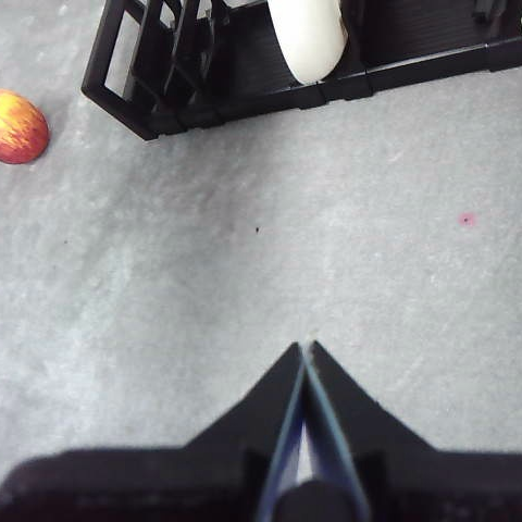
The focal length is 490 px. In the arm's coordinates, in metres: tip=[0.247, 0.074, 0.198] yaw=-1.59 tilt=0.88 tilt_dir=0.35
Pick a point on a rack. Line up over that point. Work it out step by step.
Rack: at (345, 86)
Spot straight below the gripper: (430, 429)
Offset right in the image ≈ -0.037 m
Offset up in the image ≈ 0.251 m
Image right, in the arm's axes = (cos(yaw), sin(yaw)) = (cos(-1.59), sin(-1.59)) = (-0.019, -1.000)
Image up, in the arm's axes = (-sin(yaw), cos(yaw)) = (1.000, -0.019)
Move = offset right × image right + offset up × image up = -0.037 × (-0.019, -1.000) + 0.251 × (1.000, -0.019) = (0.252, 0.032) m
Goal = tip + move = (0.247, 0.074) + (0.252, 0.032) = (0.499, 0.106) m
Length of the move = √(0.252² + 0.032²) = 0.254 m
Lined up already (within 0.02 m)? 0.254 ≥ 0.02, so no
